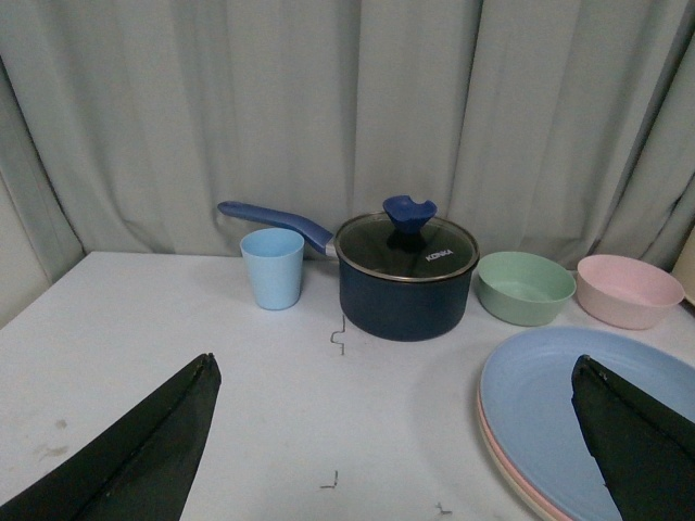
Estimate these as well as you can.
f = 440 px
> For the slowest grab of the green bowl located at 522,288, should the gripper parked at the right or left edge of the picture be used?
Left.
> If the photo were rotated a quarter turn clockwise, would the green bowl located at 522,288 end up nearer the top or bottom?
Bottom.
